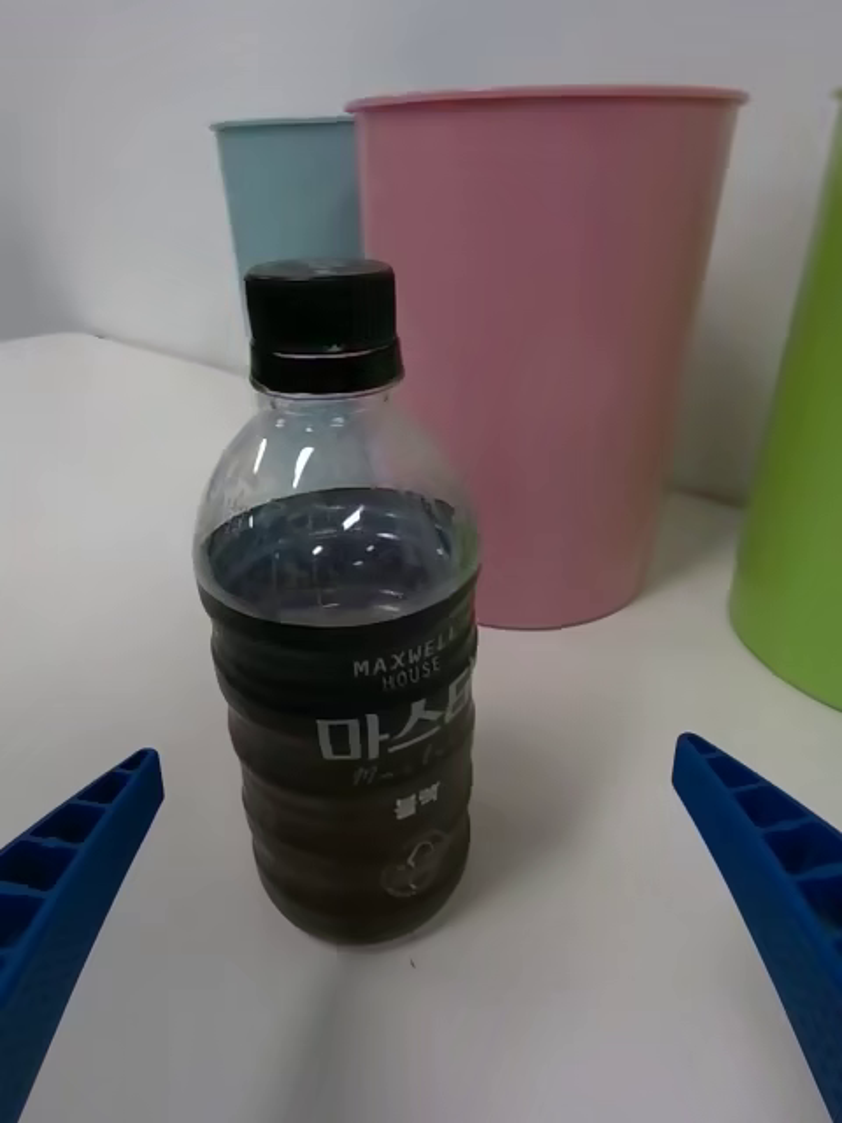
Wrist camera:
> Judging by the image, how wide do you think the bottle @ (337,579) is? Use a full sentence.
A gripper closing on the bottle @ (337,579) needs an opening of about 0.061 metres.
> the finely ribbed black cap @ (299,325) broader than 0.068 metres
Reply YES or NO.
NO.
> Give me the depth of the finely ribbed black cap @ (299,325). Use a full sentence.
The distance from the camera to the finely ribbed black cap @ (299,325) is 0.129 metres.
